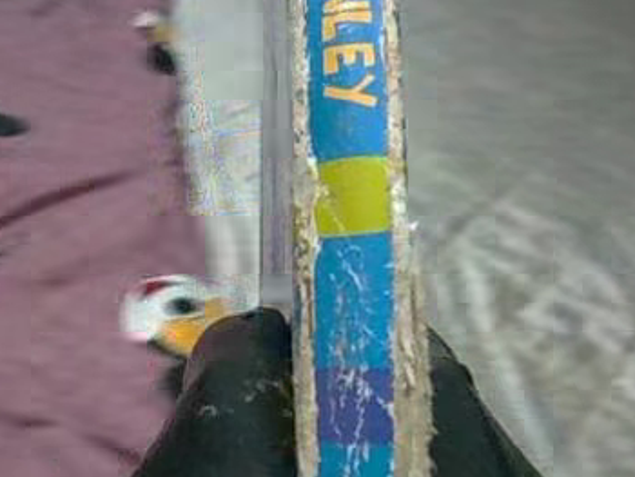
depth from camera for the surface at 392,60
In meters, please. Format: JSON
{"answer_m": 0.071}
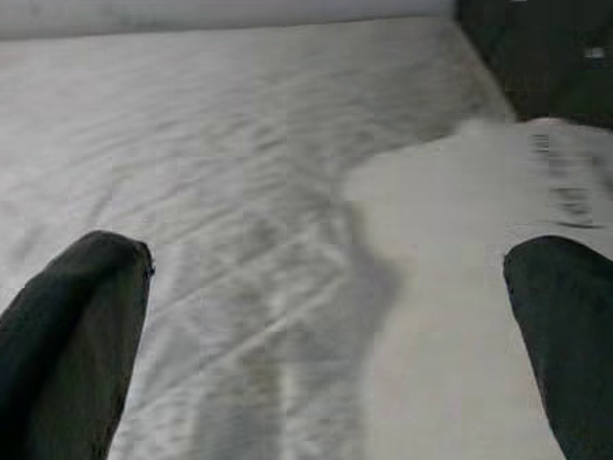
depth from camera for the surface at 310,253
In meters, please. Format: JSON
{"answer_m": 0.684}
